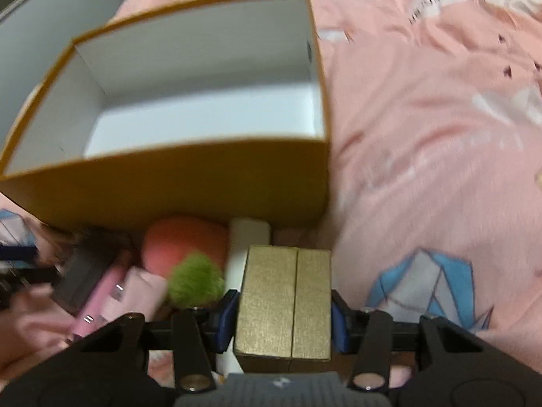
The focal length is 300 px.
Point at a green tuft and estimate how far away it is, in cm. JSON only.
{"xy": [195, 276], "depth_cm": 20.3}
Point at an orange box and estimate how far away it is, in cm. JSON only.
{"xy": [169, 185], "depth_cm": 19.2}
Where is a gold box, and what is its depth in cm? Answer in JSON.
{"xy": [288, 296], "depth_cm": 12.4}
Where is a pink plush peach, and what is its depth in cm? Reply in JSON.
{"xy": [185, 245], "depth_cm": 21.3}
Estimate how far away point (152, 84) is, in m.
0.34
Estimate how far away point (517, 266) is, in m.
0.09
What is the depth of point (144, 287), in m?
0.18
